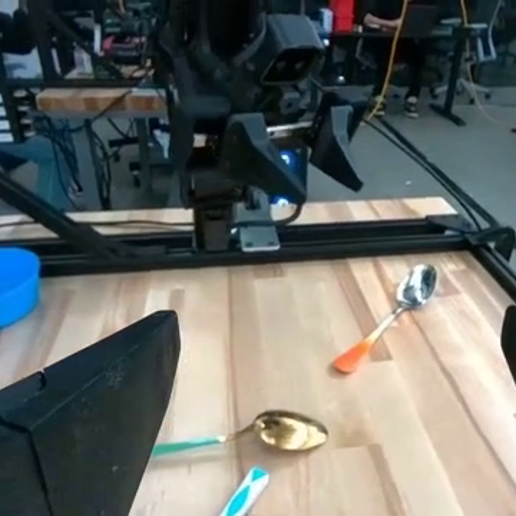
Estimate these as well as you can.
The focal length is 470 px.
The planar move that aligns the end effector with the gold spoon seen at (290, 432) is 2.7 centimetres left and 22.3 centimetres down.
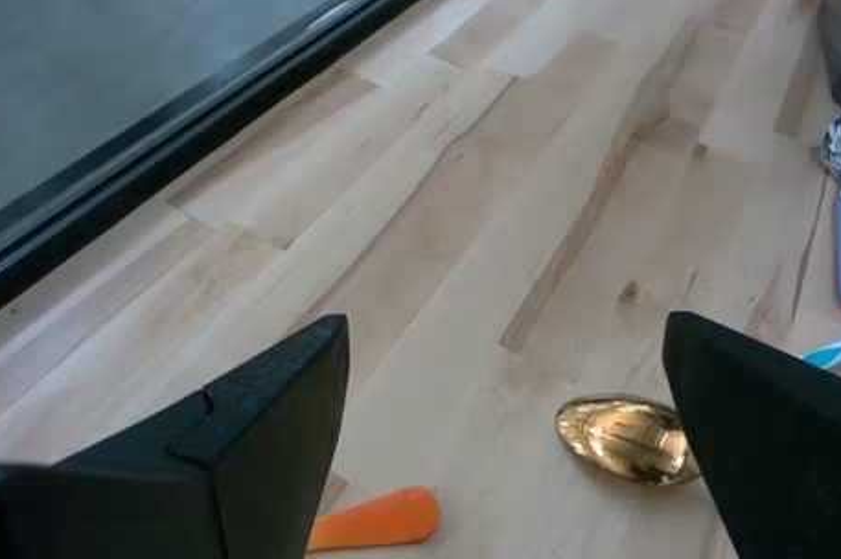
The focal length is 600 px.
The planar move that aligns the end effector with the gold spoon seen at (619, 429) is 6.5 centimetres right and 12.1 centimetres down.
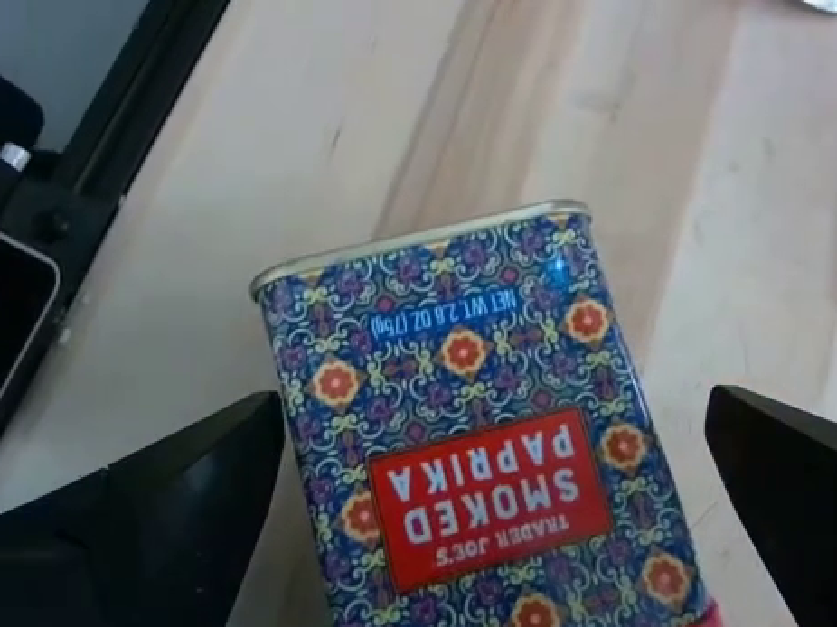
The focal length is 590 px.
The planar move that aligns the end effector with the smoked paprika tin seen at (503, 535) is 0.3 centimetres left and 1.1 centimetres down.
